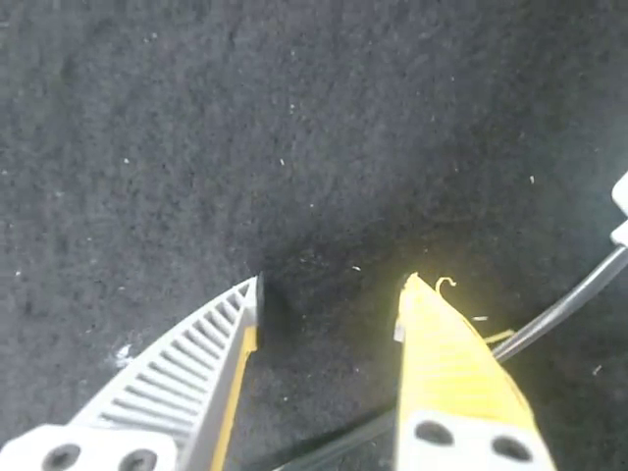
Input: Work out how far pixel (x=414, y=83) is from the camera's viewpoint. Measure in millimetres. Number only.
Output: 116
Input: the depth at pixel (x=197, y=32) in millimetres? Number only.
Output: 114
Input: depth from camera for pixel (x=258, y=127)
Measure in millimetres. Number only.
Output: 118
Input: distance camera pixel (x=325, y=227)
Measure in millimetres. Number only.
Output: 122
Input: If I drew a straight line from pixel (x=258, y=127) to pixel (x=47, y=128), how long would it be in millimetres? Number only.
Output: 55
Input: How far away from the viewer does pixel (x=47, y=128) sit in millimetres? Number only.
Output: 117
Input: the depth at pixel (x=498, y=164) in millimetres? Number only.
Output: 120
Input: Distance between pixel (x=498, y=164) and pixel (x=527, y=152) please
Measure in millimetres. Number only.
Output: 8
